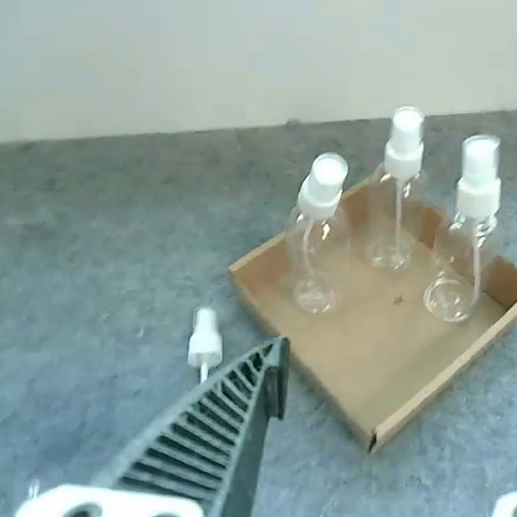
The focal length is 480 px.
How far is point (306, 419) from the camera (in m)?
0.319
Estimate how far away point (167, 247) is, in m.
0.407
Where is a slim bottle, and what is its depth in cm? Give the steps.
Location: (397, 183)
Endpoints: (370, 185), (426, 190)
Size in the image = √((426 − 370)² + (190 − 185)²) = 56 px
Real size ≈ 4.0 cm
Distance = focal length × real size ÷ size in the image = 480 × 4.0 ÷ 56 = 34.3 cm
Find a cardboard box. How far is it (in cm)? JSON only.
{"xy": [378, 354], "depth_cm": 34.3}
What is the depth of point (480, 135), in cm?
47.3
